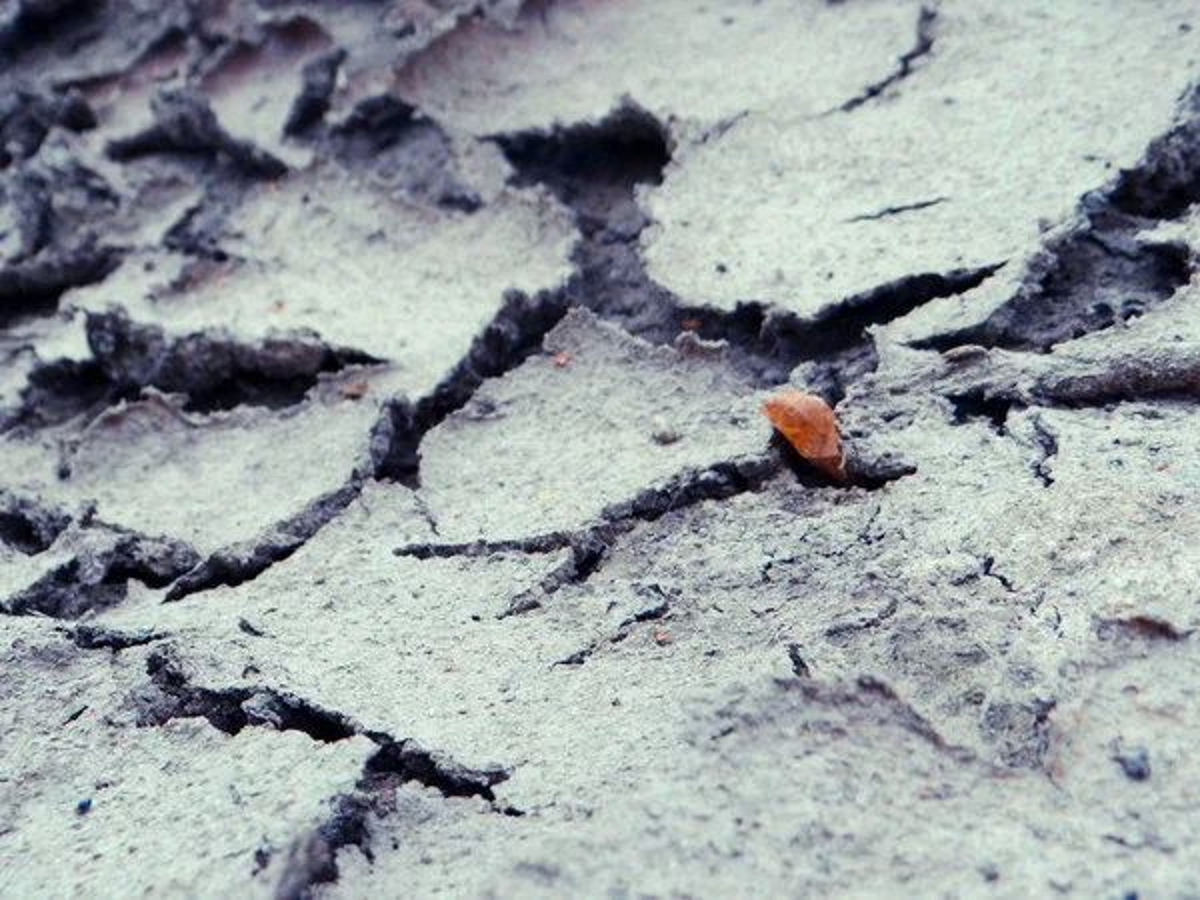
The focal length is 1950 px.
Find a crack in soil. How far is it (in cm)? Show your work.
Position in the image: (609, 525)
Endpoints: (393, 553), (777, 469)
Size in pixels = √((777 − 393)² + (553 − 469)²) = 393 px
Physical size ≈ 7.5 cm
Distance = focal length × physical size ÷ size in pixels = 1950 × 7.5 ÷ 393 = 37.2 cm
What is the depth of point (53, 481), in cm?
41.9
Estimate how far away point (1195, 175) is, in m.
0.41
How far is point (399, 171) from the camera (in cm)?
49.8
